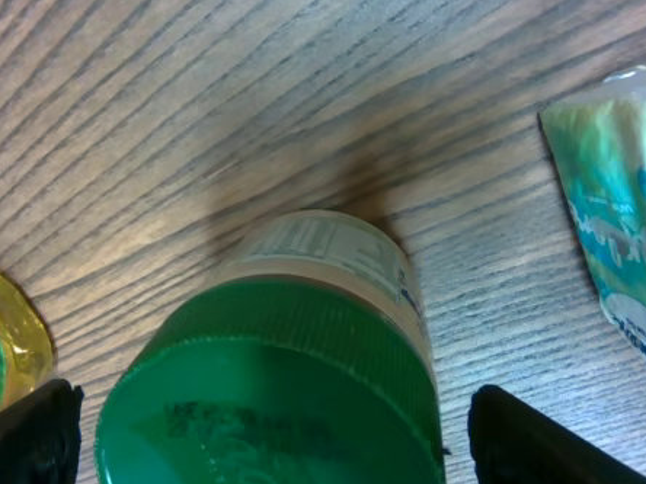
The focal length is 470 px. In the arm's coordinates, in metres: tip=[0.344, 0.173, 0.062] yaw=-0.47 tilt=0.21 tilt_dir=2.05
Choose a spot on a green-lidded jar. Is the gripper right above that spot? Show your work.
Green-lidded jar: pixel (269, 404)
Spot straight below the gripper: (285, 407)
Offset right in the picture: about 0.000 m
Offset up in the picture: about 0.011 m
Picture right, in the arm's axes = (cos(yaw), sin(yaw)) = (cos(-0.47), sin(-0.47)) = (0.892, -0.453)
Picture up, in the arm's axes = (-sin(yaw), cos(yaw)) = (0.453, 0.892)
Move = offset right * picture right + offset up * picture up = 0.000 * (0.892, -0.453) + 0.011 * (0.453, 0.892) = (0.005, 0.010) m
New position = tip + move = (0.344, 0.173) + (0.005, 0.010) = (0.349, 0.183) m
Distance to move = sqrt(0.005^2 + 0.010^2) = 0.011 m
Lined up (within 0.02 m)? 0.011 < 0.02, so yes
